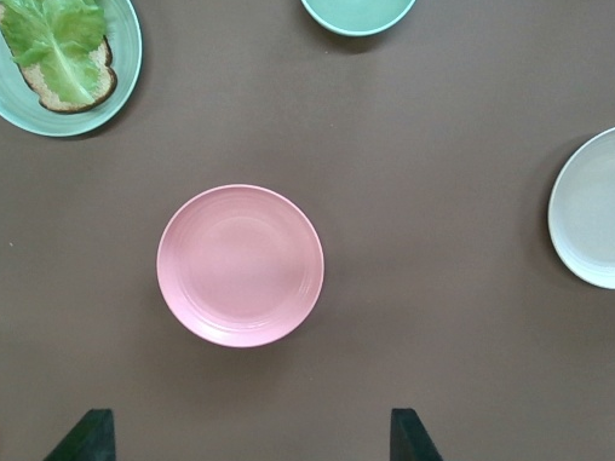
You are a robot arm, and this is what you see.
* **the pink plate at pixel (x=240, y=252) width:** 0.20 m
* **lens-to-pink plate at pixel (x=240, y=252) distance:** 0.58 m
